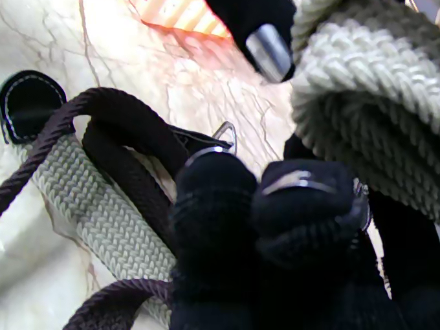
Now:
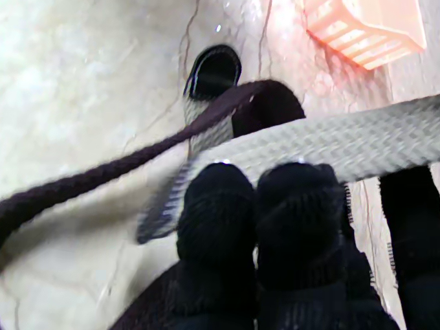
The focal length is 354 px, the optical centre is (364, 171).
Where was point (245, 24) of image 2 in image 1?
[57, 40]
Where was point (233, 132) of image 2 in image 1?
[89, 160]
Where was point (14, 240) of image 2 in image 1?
out of view
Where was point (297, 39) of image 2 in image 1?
[134, 34]
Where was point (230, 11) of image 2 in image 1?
[31, 32]
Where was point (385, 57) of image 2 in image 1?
hidden
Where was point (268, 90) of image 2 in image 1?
[96, 102]
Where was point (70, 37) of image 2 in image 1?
out of view
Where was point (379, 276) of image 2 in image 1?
hidden
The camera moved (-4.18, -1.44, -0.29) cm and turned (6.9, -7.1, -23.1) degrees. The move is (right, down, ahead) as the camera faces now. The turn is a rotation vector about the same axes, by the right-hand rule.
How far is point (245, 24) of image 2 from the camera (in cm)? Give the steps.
In image 1: (57, 40)
Lens distortion: too large to triangulate
Estimated depth ≈ 29.1 cm
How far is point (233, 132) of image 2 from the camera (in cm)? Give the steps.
In image 1: (89, 160)
Lens distortion: small
Without the rotation = (89, 160) rotated by (-6.9, 7.1, 23.1) degrees = (171, 112)
Parallax in x = 171 - 233 = -62 px
Pixels from centre = 171 - 364 = -193 px
Depth = (focal length · move right - pixels from centre · move ahead) / parallax = (354 · (-4.18) - (-193) · (-0.29)) / (-62) = (-1479.72 - 55.97) / (-62) = -1535.69 / (-62) = 24.8 cm
